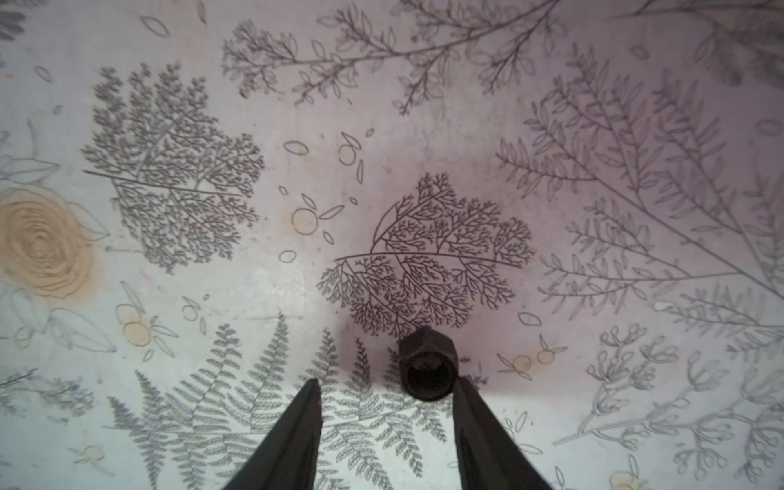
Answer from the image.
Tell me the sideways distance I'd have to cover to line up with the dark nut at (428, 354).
Right by 0.014 m
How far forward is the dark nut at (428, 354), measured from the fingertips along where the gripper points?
0.006 m
